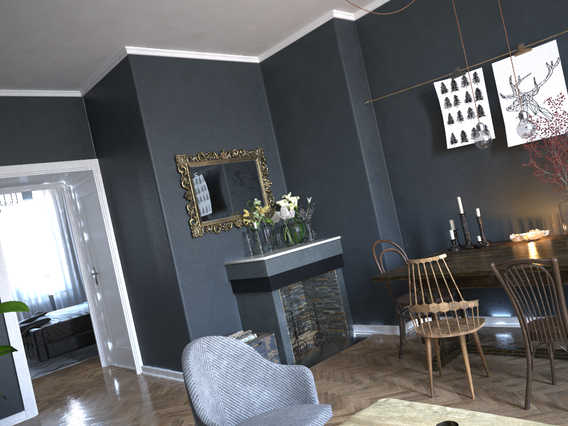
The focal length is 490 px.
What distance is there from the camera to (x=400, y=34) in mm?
4342

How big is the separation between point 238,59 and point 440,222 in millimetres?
2610

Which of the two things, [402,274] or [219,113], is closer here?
[402,274]

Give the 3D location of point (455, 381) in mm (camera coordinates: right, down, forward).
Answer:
(1096, 1032, 3151)

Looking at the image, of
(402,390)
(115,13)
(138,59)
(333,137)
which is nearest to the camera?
(402,390)

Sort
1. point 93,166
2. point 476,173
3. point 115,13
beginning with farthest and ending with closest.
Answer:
point 93,166 → point 476,173 → point 115,13

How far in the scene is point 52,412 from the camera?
439 centimetres

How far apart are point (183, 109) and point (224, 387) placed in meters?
3.06

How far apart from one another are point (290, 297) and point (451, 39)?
9.25ft

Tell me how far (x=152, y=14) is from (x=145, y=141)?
3.46ft

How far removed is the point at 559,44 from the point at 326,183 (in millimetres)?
2248

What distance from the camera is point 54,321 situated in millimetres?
6503

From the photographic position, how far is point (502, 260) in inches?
118

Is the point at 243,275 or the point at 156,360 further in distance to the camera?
the point at 156,360

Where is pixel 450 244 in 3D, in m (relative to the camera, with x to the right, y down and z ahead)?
(1.46, 0.21, 4.32)

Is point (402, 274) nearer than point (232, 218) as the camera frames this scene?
Yes

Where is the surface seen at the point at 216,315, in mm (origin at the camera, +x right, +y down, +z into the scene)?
(-617, 870, 4504)

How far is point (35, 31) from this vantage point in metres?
3.63

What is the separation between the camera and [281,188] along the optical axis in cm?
525

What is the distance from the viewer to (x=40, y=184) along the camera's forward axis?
561 cm

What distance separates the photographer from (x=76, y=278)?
9.24 metres

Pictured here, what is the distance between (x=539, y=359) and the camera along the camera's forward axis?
127 inches

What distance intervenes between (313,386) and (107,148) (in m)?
3.57
